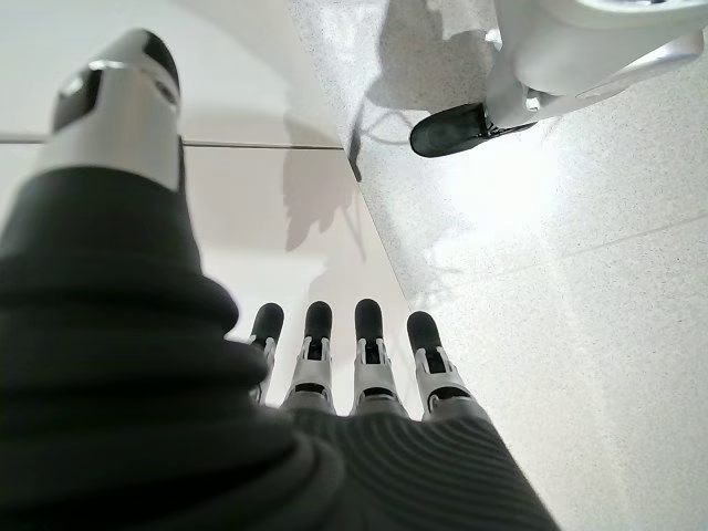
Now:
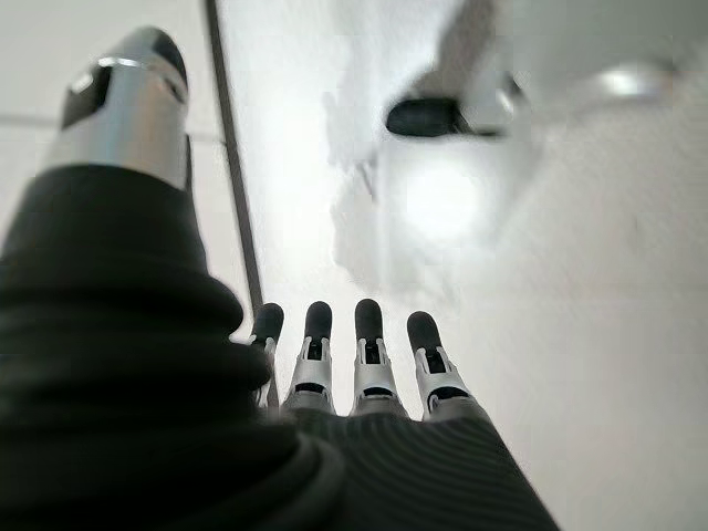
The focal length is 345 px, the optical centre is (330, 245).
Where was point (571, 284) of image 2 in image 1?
out of view
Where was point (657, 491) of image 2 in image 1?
out of view
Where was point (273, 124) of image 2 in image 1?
[370, 122]
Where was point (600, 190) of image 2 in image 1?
out of view
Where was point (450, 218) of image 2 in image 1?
[591, 158]
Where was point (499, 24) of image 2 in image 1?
out of view
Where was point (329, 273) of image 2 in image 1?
[463, 257]
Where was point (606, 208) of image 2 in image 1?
out of view
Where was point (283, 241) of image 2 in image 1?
[406, 237]
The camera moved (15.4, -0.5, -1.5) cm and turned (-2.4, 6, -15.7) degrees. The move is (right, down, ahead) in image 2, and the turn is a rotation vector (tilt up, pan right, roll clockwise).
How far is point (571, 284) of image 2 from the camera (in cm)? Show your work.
Match in image 1: out of view, so can't triangulate
Depth by eye ≈ 57.2 cm
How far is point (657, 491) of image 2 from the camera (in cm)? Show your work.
Match in image 1: out of view, so can't triangulate
Depth by eye ≈ 61.8 cm
